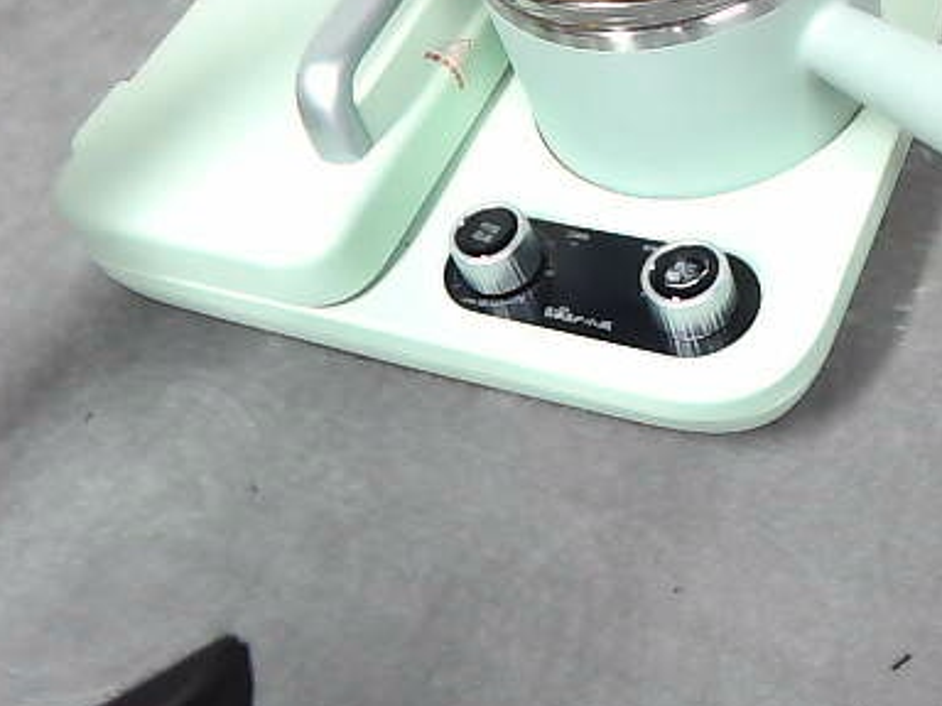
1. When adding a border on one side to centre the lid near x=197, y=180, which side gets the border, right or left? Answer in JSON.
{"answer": "left"}
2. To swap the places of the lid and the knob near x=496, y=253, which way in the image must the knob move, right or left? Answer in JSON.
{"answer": "left"}
